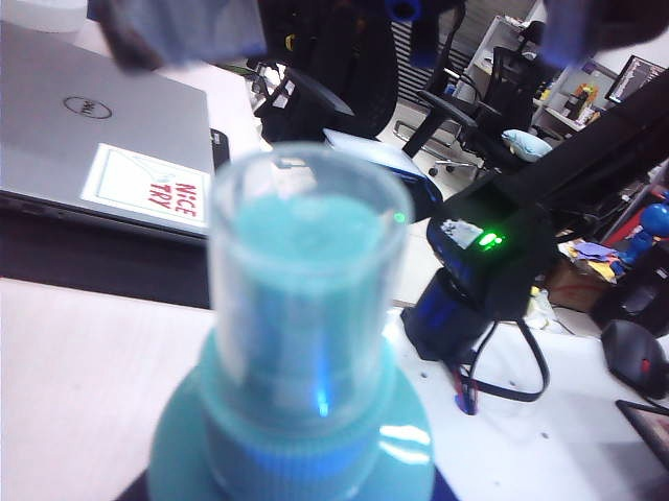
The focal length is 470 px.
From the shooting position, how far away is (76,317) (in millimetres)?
274

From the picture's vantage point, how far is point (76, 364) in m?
0.251

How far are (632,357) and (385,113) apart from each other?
1.178 m

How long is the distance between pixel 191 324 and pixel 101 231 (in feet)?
0.317

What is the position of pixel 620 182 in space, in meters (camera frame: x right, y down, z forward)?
(0.189, -0.048, 0.326)

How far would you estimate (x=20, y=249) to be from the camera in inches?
11.51

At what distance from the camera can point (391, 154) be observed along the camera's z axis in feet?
4.953

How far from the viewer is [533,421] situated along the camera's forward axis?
0.378 metres

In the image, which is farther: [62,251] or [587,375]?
[587,375]

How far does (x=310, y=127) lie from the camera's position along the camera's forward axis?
4.779ft

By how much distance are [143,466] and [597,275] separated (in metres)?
2.507

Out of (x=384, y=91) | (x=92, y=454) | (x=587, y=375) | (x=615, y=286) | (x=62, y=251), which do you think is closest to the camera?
(x=92, y=454)

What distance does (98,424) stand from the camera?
23.1cm

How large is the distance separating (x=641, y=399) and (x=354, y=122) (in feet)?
3.949

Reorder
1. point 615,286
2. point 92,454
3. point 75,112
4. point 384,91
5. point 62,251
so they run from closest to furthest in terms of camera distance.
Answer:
point 92,454
point 62,251
point 75,112
point 384,91
point 615,286

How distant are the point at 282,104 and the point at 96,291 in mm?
1282

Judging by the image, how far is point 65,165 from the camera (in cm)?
34.5

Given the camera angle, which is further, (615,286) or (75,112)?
(615,286)

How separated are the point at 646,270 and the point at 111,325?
242.3cm

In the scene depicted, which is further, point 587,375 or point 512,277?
point 587,375

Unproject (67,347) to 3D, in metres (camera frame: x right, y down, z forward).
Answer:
(-0.149, 0.051, 0.257)

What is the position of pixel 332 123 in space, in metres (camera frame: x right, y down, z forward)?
(-0.033, -0.402, 1.486)

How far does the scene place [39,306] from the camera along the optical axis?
0.885 ft
